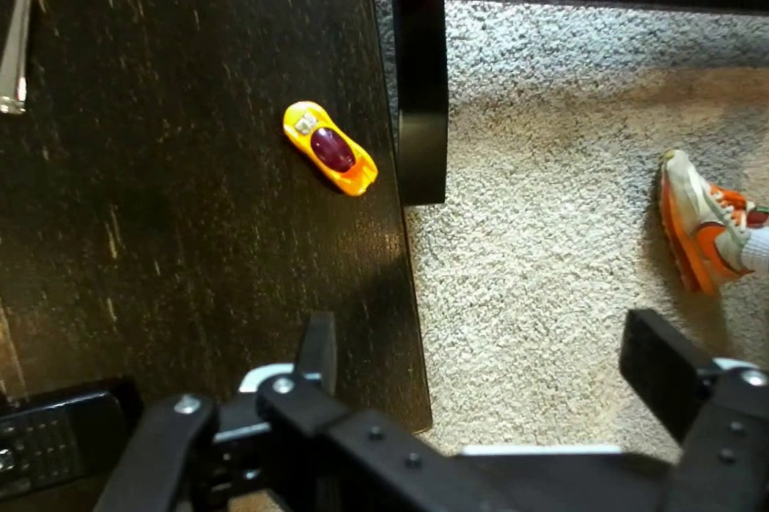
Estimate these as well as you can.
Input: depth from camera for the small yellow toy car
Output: 37.1 centimeters
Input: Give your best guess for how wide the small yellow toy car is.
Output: 2.8 centimeters
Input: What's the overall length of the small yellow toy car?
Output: 7.5 centimeters
